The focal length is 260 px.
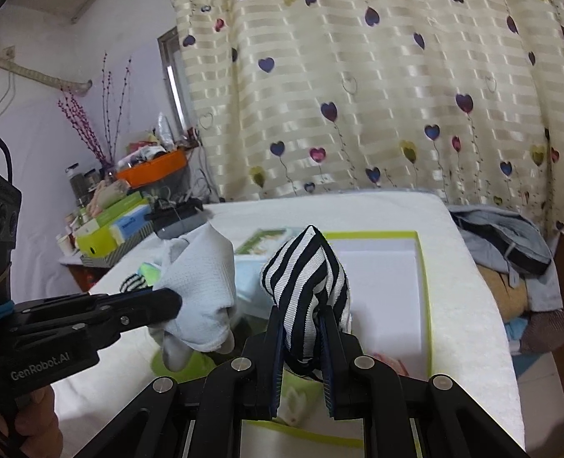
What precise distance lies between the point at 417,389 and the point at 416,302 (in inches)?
8.72

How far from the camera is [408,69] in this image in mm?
537

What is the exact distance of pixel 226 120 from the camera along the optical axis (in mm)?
718

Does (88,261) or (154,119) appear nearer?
(88,261)

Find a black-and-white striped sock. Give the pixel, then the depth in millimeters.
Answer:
(307,278), 104 millimeters

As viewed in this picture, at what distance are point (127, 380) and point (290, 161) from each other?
69.6cm

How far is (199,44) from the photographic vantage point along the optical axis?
623 mm

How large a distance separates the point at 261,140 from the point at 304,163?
152mm

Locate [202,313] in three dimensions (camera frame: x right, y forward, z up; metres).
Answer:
(-0.048, 0.143, -0.049)

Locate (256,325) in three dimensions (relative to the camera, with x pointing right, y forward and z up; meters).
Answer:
(-0.029, 0.267, -0.105)

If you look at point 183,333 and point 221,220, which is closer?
point 183,333

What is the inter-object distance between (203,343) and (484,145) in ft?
2.83

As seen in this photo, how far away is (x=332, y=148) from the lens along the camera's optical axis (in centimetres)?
75.5

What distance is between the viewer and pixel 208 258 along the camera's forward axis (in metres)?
0.16

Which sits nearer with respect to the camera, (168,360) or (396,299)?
(168,360)

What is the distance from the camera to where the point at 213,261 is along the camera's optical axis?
0.16 meters

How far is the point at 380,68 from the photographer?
57.9 cm

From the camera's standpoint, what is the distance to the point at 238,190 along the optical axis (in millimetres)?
813
